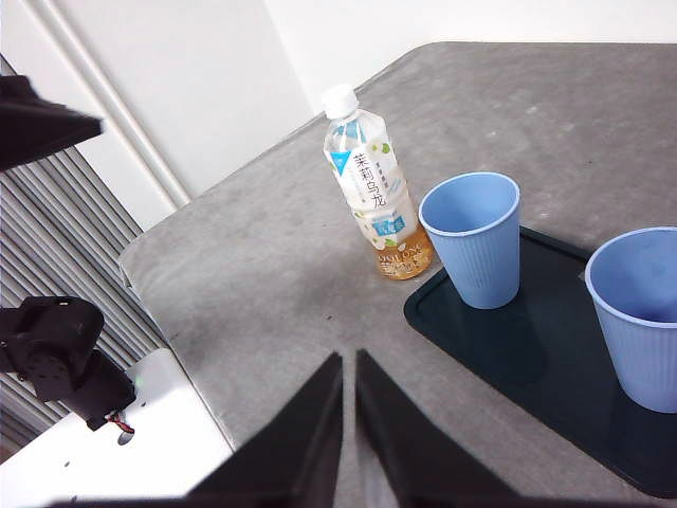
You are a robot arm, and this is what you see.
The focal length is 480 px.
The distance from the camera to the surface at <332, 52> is 48.2 in.
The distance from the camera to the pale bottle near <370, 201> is 17.2 in.
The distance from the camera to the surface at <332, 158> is 16.4 in.
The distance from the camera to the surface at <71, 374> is 18.0 in.
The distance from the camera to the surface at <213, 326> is 22.7 in.
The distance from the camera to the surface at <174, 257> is 28.9 in.
